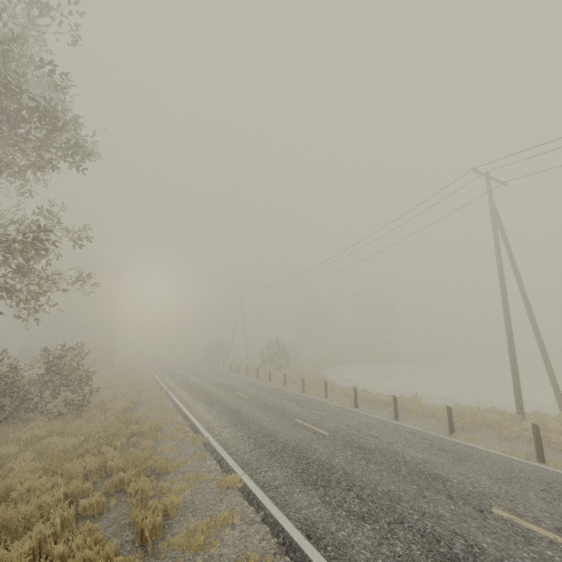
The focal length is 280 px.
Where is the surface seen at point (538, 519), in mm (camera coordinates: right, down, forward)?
(4787, 4428, 5219)

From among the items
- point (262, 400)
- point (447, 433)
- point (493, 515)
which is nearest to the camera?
point (493, 515)

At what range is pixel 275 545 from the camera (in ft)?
16.4

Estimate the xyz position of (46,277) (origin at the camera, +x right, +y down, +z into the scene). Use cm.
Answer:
(-796, -10, 956)

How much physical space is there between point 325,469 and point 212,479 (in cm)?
299

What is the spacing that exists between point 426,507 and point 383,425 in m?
5.77

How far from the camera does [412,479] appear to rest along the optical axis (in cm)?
676

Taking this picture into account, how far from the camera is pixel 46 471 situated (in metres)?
7.74

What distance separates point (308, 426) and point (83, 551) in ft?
25.8

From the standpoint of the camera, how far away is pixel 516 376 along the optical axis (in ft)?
41.4

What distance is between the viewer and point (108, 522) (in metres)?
5.71

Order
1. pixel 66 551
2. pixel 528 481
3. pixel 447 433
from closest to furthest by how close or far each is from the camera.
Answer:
pixel 66 551
pixel 528 481
pixel 447 433

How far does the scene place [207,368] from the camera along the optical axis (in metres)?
34.4

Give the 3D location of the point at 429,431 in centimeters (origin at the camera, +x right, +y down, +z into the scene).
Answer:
(581, 588, 1098)

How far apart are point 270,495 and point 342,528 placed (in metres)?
1.84

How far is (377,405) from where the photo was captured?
15.1 m

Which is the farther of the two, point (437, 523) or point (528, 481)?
point (528, 481)

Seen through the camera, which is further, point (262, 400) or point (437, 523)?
point (262, 400)

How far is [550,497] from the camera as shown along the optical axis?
5965 millimetres

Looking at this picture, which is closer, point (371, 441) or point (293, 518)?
point (293, 518)

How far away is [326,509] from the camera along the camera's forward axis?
570 cm
